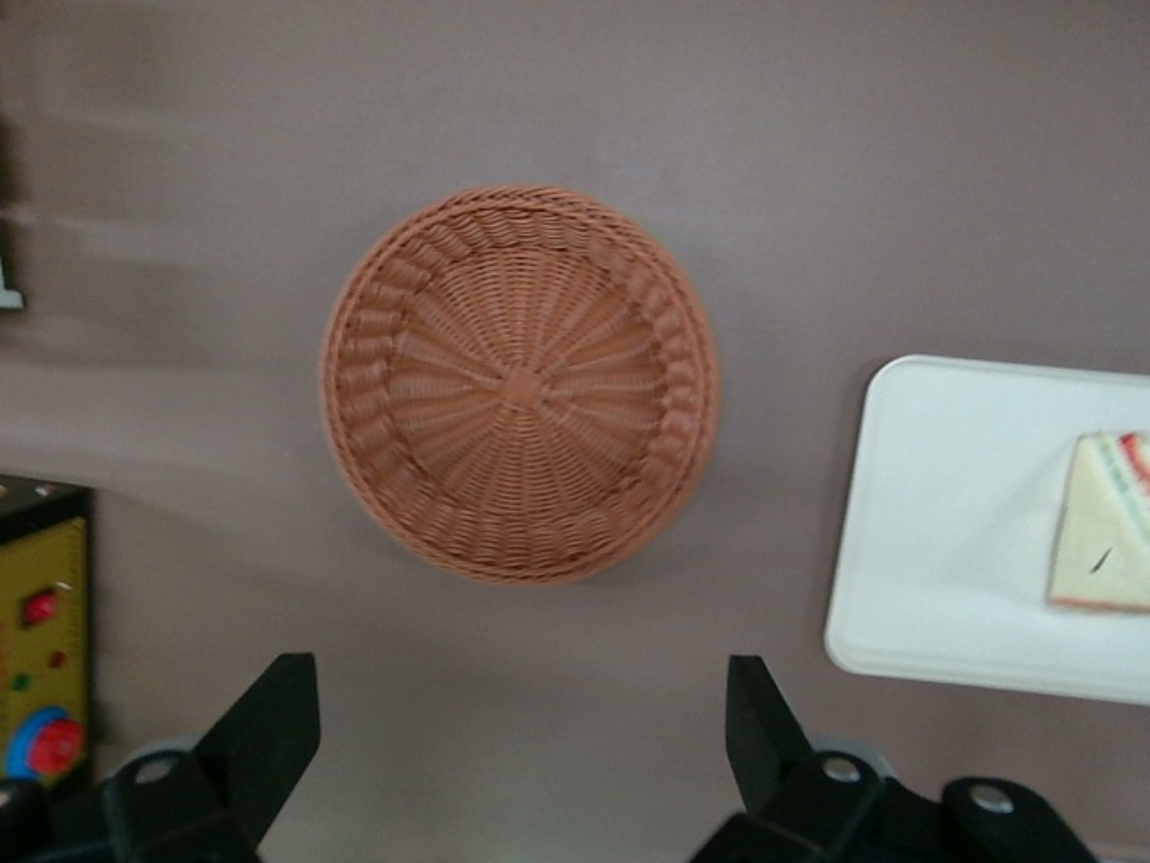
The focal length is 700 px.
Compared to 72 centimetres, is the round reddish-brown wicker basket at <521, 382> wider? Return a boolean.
False
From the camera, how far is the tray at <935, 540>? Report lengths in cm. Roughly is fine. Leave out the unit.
57
